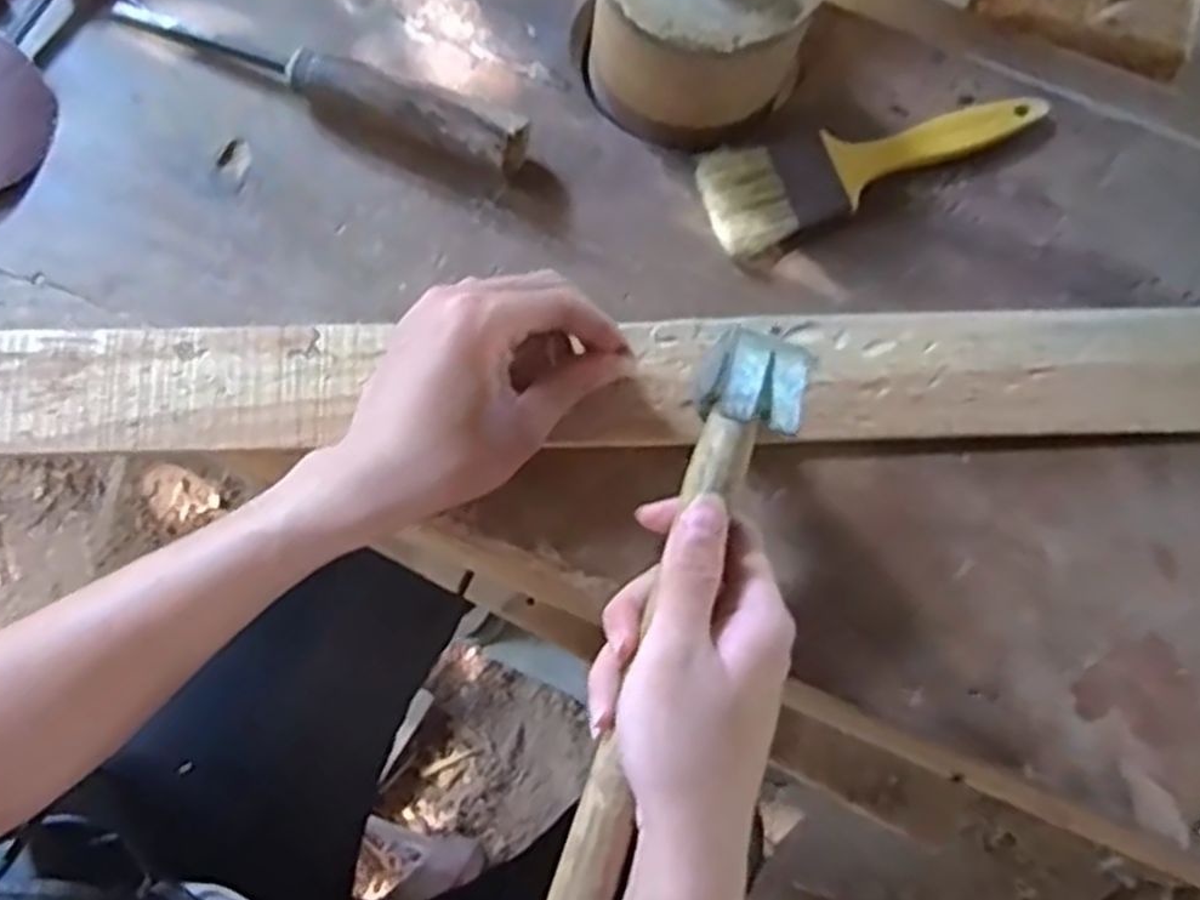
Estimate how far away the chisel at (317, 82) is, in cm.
47.4
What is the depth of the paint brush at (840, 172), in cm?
46.9
